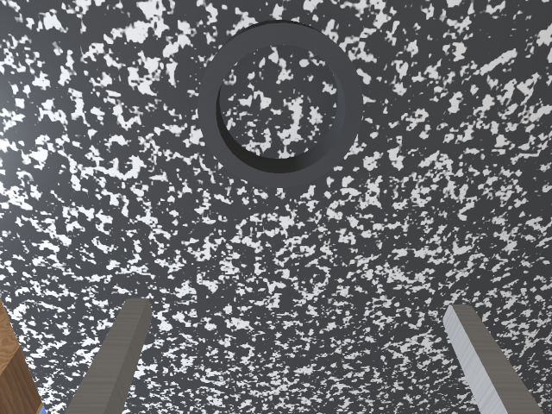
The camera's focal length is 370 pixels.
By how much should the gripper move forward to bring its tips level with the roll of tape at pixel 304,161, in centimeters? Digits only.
14.2
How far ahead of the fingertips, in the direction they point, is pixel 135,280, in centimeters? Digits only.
14.2
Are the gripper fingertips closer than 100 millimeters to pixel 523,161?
no
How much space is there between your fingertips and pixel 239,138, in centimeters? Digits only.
16.0
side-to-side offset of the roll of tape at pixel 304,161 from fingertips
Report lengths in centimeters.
1.2 right
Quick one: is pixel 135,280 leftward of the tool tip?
yes
